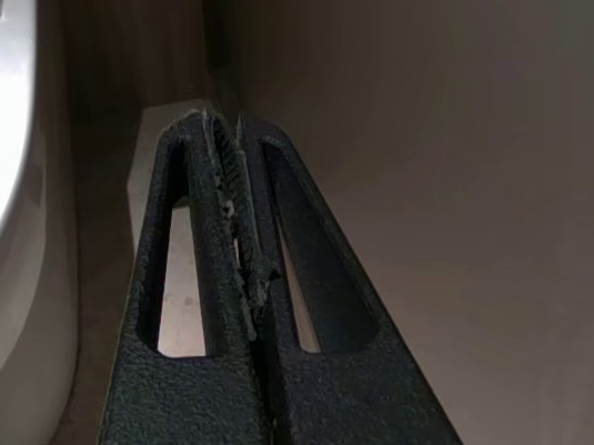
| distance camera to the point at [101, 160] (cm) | 110 |
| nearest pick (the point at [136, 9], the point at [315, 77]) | point at [315, 77] |
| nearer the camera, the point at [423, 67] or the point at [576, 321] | point at [576, 321] |
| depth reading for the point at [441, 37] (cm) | 31 |
